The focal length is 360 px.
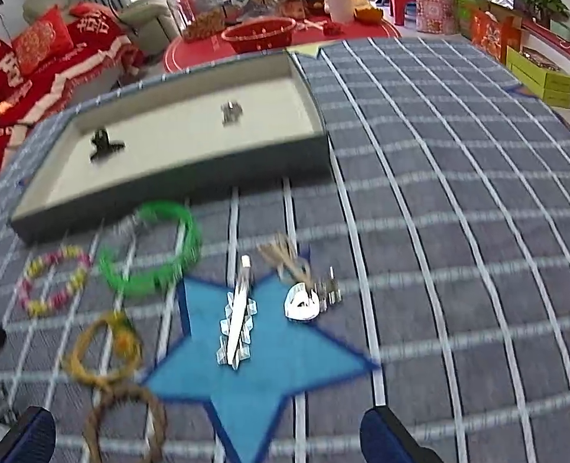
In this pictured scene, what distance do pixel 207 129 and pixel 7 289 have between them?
0.244 metres

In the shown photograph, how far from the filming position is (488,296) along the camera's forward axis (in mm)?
186

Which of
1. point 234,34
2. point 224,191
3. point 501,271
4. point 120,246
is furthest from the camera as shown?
point 234,34

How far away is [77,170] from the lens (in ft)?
1.171

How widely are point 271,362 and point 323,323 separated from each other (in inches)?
1.36

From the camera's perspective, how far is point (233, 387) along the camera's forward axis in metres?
0.170

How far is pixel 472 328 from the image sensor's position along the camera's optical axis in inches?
6.88

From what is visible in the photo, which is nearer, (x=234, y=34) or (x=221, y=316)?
(x=221, y=316)

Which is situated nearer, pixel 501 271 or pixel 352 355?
pixel 352 355

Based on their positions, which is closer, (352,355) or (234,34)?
(352,355)

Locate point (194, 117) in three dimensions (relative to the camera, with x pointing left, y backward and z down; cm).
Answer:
(9.1, -37.5, -12.7)

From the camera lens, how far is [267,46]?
755 millimetres

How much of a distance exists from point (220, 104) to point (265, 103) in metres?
0.053

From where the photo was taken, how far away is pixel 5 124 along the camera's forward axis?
1.003m

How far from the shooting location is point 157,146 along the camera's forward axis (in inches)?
13.63

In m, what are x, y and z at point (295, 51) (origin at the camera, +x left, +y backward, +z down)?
(-0.027, -0.489, -0.266)

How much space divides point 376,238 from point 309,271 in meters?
0.050

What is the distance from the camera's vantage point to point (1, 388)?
181mm

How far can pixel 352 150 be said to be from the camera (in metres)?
0.292

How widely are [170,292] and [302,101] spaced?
0.803 ft

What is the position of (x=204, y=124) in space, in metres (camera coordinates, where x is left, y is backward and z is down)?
(0.078, -0.358, -0.112)

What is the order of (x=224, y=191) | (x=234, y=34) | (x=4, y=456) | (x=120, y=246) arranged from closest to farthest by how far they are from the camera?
(x=4, y=456), (x=120, y=246), (x=224, y=191), (x=234, y=34)

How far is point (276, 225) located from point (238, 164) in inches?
2.17
